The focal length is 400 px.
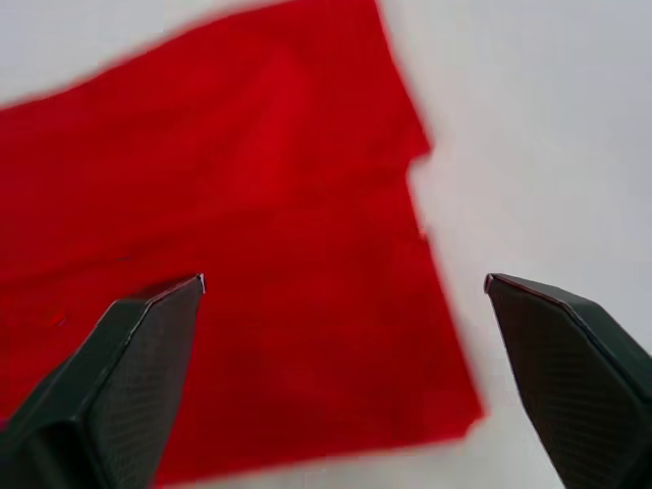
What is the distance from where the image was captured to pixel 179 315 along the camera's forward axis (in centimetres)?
8.4

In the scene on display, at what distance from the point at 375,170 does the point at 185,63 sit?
0.115m

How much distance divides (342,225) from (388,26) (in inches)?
3.93

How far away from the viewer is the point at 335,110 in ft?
0.576

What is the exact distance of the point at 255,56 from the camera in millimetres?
191

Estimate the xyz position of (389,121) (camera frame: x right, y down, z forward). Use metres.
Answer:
(0.027, -0.051, 0.168)

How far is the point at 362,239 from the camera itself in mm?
148

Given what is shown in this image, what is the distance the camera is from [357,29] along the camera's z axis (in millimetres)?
185

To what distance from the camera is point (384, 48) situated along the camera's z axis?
0.588 ft

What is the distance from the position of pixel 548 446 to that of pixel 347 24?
18.2cm

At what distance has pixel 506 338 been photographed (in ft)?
0.305

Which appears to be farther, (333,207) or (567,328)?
(333,207)

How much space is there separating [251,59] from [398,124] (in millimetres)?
81

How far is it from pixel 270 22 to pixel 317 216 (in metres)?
0.108

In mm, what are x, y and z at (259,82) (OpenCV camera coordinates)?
(-31, -74, 186)

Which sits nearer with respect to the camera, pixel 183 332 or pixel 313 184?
pixel 183 332

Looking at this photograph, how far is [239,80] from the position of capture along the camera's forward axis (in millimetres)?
188

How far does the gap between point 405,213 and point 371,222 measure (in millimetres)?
14

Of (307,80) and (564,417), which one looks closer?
(564,417)

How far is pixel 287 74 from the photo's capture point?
184mm

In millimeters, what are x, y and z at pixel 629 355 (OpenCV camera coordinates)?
(47, 18, 61)
